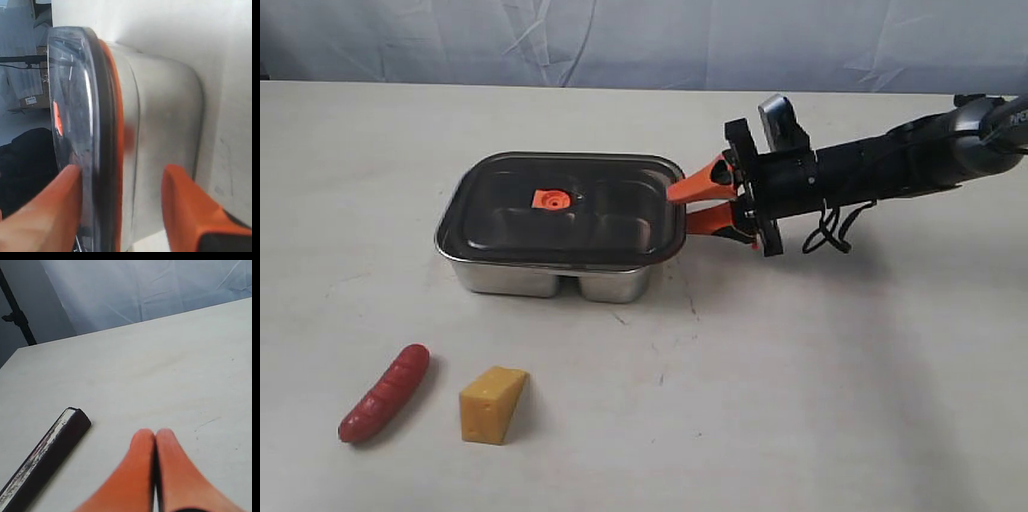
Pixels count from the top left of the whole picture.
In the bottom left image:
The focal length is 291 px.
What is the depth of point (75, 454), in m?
0.38
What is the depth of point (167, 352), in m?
0.54
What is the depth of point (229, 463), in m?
0.32
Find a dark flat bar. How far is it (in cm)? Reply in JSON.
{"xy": [34, 470], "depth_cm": 34.7}
